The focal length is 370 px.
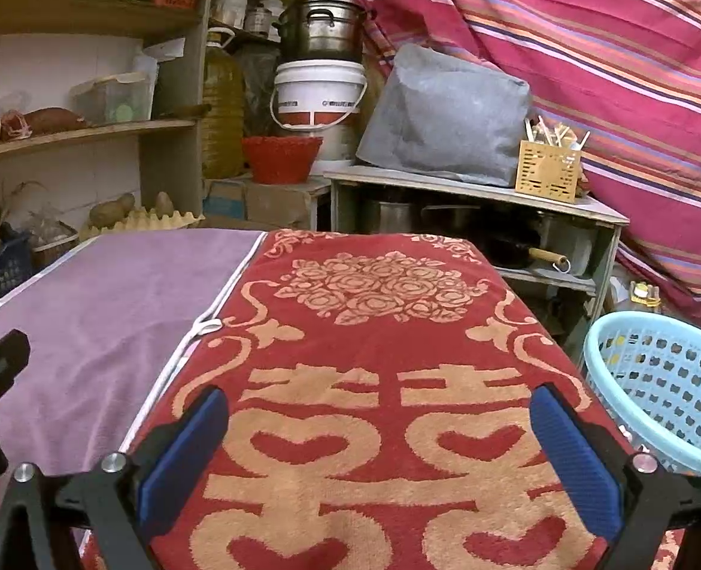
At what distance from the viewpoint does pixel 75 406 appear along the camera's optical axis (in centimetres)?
21.0

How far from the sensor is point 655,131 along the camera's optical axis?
80.9cm

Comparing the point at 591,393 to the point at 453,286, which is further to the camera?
the point at 453,286

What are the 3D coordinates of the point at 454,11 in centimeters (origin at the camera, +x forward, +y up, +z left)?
(94.2, 90.8, -32.6)

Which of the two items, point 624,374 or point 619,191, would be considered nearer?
point 624,374

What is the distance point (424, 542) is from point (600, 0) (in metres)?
1.44

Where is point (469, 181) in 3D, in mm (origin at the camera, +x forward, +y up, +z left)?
(876, 263, -300)

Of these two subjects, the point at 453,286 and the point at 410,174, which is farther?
the point at 410,174

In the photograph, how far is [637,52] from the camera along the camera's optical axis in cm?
74.9

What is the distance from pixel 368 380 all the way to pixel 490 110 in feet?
2.61

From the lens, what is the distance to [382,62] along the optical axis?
1.13m

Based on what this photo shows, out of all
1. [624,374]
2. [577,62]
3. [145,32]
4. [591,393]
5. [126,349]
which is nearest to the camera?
[591,393]

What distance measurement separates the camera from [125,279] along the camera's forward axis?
0.42 metres

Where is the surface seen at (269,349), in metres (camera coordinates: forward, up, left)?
(0.302, -0.054, 0.068)

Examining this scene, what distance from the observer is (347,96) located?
3.370 feet

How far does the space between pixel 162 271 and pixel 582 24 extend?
1.34 meters

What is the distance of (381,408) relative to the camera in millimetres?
240

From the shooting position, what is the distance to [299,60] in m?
0.96

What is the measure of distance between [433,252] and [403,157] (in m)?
0.56

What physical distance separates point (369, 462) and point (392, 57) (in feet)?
4.23

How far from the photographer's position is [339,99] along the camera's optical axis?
3.344 ft

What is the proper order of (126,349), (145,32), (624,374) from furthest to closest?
1. (145,32)
2. (624,374)
3. (126,349)

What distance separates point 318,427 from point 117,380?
0.17 metres
